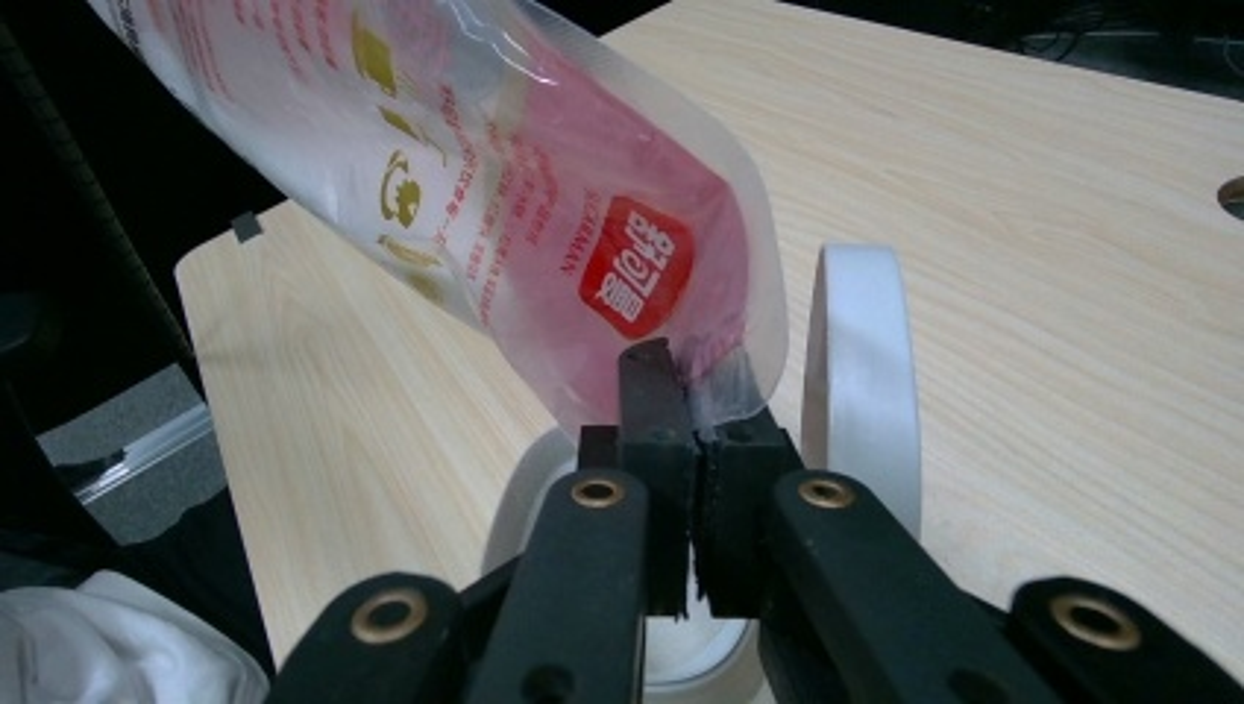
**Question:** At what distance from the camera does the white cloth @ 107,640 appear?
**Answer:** 32.7 centimeters

